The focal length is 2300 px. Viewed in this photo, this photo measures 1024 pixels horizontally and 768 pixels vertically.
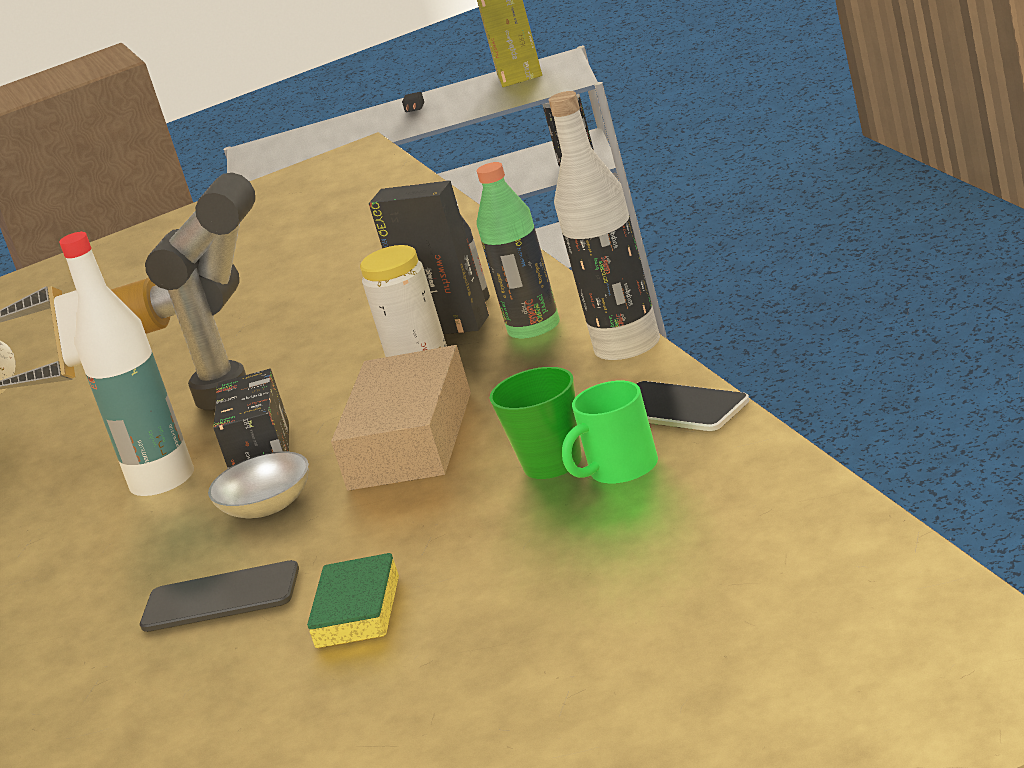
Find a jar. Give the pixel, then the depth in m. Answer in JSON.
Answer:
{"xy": [401, 301], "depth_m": 2.610}

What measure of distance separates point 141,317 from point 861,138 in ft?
9.970

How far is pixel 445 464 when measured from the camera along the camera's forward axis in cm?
242.6

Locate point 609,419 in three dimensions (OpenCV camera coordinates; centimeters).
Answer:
(9.6, 3.5, 227.4)

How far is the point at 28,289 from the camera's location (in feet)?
10.661

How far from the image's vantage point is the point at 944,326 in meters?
4.461

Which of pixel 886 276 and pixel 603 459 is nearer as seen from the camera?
pixel 603 459

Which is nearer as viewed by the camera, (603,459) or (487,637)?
(487,637)

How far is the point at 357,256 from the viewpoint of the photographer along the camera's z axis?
303.8cm

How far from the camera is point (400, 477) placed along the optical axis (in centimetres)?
242.6

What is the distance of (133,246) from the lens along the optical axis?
3297 mm

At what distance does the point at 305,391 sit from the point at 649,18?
4.151m

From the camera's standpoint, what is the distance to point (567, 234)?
2.508 m

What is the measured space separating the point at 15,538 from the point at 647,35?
4246 millimetres

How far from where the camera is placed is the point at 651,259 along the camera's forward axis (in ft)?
16.771

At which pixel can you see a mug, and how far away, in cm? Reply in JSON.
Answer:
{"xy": [611, 433], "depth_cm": 228.1}

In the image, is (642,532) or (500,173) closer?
(642,532)

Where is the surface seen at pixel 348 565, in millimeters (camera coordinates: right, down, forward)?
(-159, 176, 2239)

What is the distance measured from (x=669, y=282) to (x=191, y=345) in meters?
2.399
